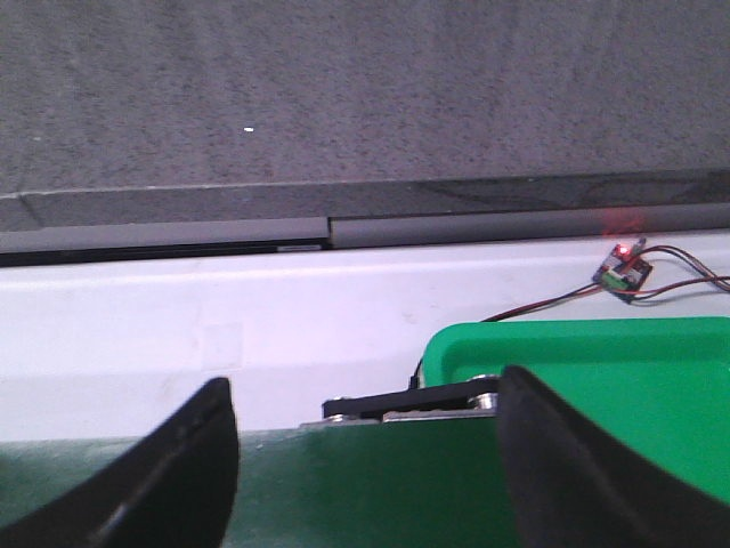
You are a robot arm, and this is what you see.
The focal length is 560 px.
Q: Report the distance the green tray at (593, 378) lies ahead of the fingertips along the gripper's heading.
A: 26.3 cm.
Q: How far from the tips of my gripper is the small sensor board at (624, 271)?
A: 41.6 cm.
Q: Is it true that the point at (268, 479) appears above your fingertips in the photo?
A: No.
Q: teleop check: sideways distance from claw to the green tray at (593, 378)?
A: 17.1 cm right.
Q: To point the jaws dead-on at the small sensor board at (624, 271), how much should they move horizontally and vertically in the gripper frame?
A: 21.9 cm right, 10.2 cm down.
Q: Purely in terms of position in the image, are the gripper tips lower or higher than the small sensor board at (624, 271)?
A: Lower.
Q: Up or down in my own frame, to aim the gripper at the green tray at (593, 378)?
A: Down.
